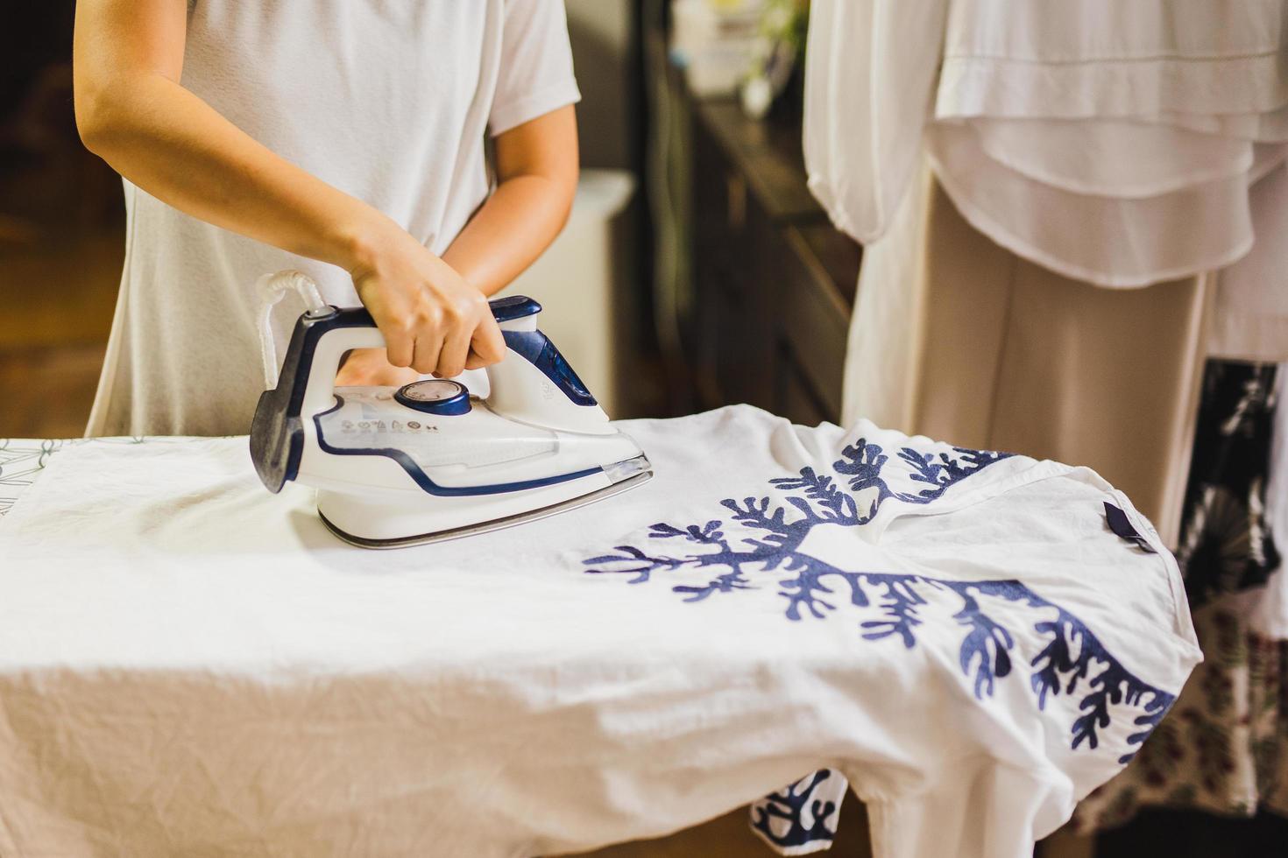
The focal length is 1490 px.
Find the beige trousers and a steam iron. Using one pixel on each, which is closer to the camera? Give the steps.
Beige trousers: pixel (1025, 355), depth ≈ 140.3 cm
Steam iron: pixel (432, 433), depth ≈ 109.3 cm
Depths: 109.3 < 140.3
Answer: steam iron
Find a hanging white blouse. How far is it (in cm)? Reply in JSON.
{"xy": [1095, 218], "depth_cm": 131.5}
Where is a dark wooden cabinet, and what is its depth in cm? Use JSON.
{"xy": [762, 270], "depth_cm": 211.6}
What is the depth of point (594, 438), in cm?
114.1
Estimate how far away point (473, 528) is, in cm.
110.3
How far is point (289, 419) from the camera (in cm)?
105.7
